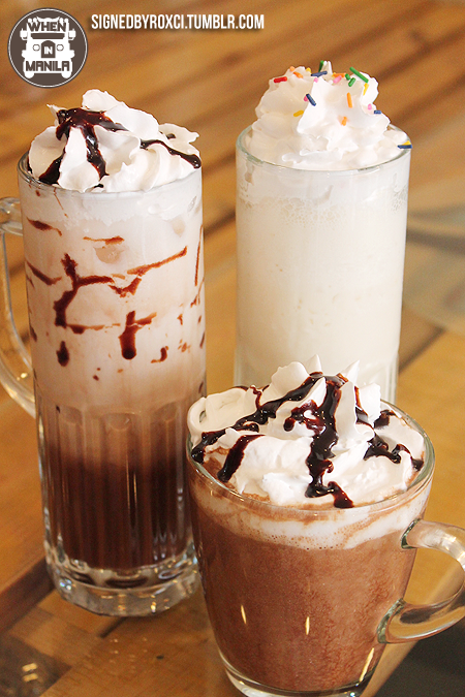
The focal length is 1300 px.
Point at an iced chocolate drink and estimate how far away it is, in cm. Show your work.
Location: (115, 350)
Edge pixels: (106, 94), (123, 610)
Size in the image = √((123 − 106)² + (610 − 94)²) = 516 px
Real size ≈ 20.1 cm
Distance = focal length × real size ÷ size in the image = 1300 × 20.1 ÷ 516 = 50.6 cm
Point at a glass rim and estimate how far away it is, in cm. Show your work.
Location: (331, 511)
Edge pixels: (215, 488), (432, 470)
Size in the image = √((432 − 215)² + (488 − 470)²) = 218 px
Real size ≈ 7.8 cm
Distance = focal length × real size ÷ size in the image = 1300 × 7.8 ÷ 218 = 46.5 cm
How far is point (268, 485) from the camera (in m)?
0.46
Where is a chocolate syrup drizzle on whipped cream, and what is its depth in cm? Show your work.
Location: (319, 439)
Edge pixels: (202, 435), (421, 462)
Size in the image = √((421 − 202)² + (462 − 435)²) = 221 px
Real size ≈ 7.9 cm
Distance = focal length × real size ÷ size in the image = 1300 × 7.9 ÷ 221 = 46.5 cm
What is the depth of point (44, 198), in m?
0.48
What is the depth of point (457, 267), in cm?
78.2
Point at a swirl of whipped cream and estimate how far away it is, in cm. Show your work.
Location: (306, 439)
Edge pixels: (188, 424), (424, 451)
Size in the image = √((424 − 188)² + (451 − 424)²) = 238 px
Real size ≈ 8.5 cm
Distance = focal length × real size ÷ size in the image = 1300 × 8.5 ÷ 238 = 46.4 cm
